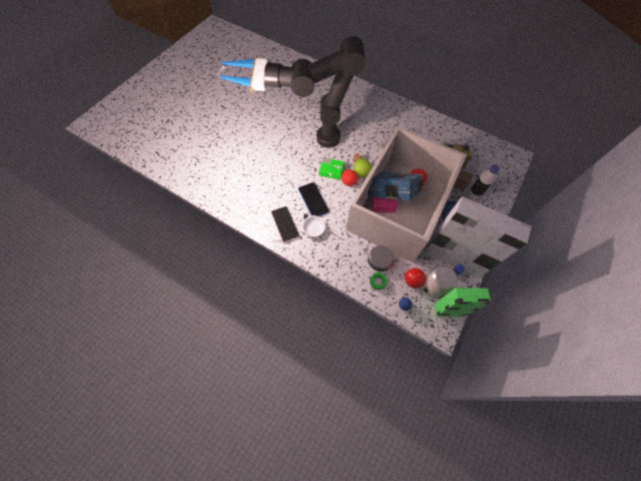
From where the camera stands, is the bottle located at (484, 181) or the can located at (440, 283) closer? Answer in a sentence. I'd say the can.
From where the camera stands, is the surface at (466, 475) or the box located at (396, 185) closer? Answer in a sentence. I'd say the box located at (396, 185).
From where the camera stands, is the surface at (437, 95) or the surface at (384, 197) closer? Answer in a sentence. I'd say the surface at (384, 197).
